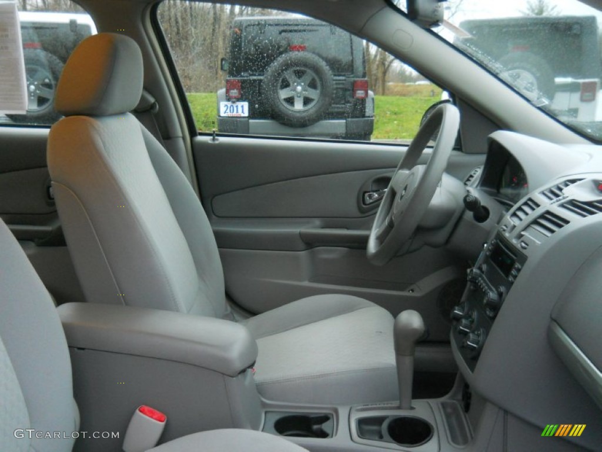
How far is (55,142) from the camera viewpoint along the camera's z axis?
1448 mm

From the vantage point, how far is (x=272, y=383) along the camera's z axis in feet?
5.18

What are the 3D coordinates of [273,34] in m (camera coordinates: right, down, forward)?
(-0.11, -0.74, 2.44)

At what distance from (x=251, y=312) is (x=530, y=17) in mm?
1471

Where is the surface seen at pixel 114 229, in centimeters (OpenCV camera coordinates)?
(-42, 1, 141)

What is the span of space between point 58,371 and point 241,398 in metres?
0.40

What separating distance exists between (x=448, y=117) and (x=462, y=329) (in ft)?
1.70

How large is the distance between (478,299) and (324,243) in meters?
1.00

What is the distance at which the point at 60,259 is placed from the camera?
252 centimetres

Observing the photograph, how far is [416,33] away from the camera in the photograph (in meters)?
2.03

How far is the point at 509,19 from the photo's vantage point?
2.12 metres

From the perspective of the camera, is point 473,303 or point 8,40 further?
point 473,303

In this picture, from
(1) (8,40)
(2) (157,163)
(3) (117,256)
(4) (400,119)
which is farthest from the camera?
(4) (400,119)

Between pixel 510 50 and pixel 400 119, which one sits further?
pixel 400 119

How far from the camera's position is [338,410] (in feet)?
5.13

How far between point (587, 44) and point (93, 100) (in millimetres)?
1485

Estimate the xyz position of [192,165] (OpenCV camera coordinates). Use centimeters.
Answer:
(-45, -25, 266)

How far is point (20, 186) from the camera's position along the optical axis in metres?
2.64

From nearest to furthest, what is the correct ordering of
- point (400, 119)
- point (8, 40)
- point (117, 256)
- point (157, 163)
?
point (8, 40) < point (117, 256) < point (157, 163) < point (400, 119)

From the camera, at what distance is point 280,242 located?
253cm

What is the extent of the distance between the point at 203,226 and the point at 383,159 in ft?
2.99

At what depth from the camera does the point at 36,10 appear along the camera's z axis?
2412 mm

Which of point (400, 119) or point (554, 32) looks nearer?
point (554, 32)
